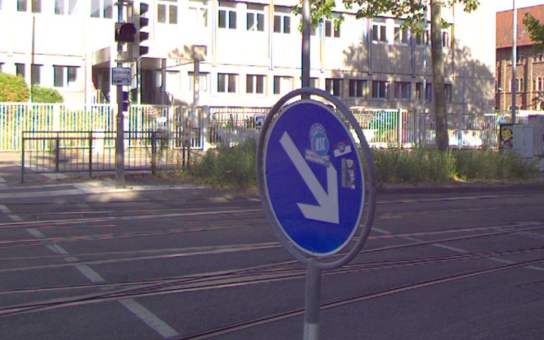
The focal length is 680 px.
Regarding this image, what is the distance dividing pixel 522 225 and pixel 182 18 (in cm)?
4147

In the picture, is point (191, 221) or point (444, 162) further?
point (444, 162)

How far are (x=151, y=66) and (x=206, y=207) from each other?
37740 mm

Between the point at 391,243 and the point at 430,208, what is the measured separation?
352 cm

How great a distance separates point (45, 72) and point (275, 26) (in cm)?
1762

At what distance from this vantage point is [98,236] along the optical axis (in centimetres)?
880

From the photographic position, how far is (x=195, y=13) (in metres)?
49.3

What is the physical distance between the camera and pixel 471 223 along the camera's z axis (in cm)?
998

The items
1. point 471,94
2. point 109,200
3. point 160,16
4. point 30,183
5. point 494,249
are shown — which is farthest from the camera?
point 471,94

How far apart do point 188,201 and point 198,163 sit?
3.26m

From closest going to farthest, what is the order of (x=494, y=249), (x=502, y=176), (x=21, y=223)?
(x=494, y=249) → (x=21, y=223) → (x=502, y=176)

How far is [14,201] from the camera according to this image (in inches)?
458

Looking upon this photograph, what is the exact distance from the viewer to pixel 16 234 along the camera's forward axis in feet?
28.9

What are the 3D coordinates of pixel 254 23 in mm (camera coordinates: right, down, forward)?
(-1314, -10855, 51517)

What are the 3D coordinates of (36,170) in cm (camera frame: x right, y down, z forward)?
(-575, -1, 1679)

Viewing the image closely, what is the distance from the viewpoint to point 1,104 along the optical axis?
32.1 m

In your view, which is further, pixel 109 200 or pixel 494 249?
pixel 109 200

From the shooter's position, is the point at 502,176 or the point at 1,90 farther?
the point at 1,90

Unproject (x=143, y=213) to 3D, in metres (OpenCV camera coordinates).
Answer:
(-1.98, 0.64, 10.69)

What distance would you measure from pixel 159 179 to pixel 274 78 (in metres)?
47.3

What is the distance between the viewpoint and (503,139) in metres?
19.8

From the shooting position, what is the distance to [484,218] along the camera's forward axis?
10511 mm

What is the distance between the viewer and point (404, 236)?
29.6 ft
